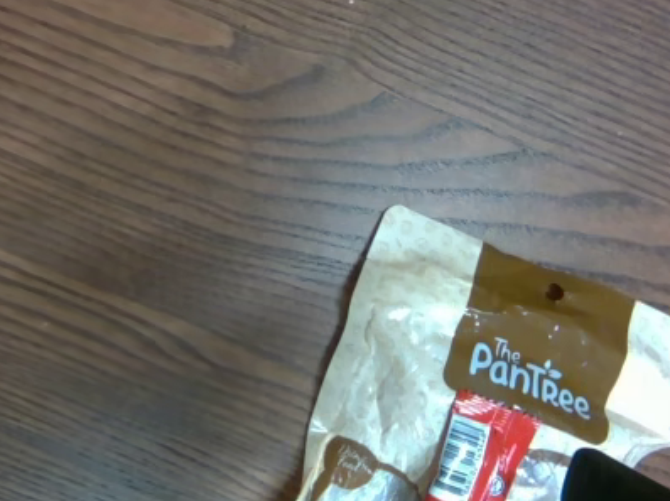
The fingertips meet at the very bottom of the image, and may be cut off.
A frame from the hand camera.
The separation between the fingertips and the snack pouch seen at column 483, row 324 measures 15.4 centimeters.
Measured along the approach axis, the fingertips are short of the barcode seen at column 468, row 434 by 9.3 centimeters.
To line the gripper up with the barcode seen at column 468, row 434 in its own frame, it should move 7.9 centimeters right and 7.1 centimeters down.
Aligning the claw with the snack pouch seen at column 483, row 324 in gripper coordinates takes 8.8 centimeters right and 3.8 centimeters down.
